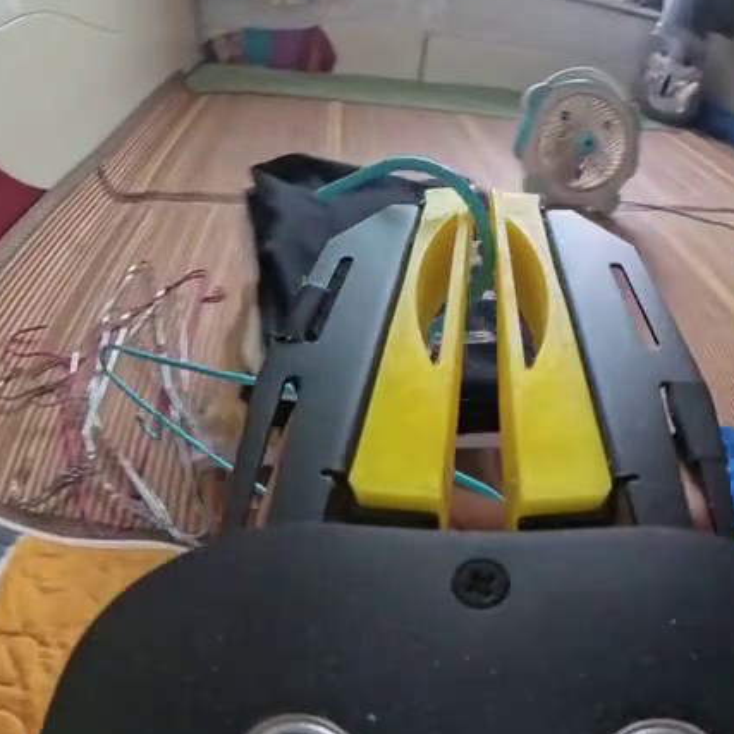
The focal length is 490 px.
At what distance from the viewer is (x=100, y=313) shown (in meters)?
0.823

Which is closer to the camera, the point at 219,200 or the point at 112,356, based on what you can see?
the point at 112,356

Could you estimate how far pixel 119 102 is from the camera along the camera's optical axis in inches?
50.58

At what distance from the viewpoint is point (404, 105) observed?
1818mm

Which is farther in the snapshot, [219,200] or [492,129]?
[492,129]

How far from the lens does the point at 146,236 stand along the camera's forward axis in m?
0.993

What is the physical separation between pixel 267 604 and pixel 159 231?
109.3 centimetres

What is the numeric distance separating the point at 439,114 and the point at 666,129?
123.3 cm

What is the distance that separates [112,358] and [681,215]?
154.3 cm

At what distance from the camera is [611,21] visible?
187.3cm

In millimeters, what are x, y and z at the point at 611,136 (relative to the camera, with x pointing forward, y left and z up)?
(1107, -666, 616)

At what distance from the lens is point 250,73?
1965 mm

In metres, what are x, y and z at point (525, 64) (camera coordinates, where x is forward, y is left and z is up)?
(2.058, -0.777, 1.539)

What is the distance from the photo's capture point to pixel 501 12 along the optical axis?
1879 millimetres

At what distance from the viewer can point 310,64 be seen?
6.753ft

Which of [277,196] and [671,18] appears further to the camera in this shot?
[671,18]

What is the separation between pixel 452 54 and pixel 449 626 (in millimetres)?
2550

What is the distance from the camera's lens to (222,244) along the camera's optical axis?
0.989m

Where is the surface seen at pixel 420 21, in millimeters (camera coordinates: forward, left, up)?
(1919, -189, 1633)

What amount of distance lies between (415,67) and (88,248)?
6.137 feet

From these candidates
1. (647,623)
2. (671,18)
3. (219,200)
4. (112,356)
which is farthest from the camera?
(671,18)

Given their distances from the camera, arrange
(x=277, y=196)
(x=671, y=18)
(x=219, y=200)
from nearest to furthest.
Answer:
(x=277, y=196)
(x=219, y=200)
(x=671, y=18)

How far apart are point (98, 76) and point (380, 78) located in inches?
56.89
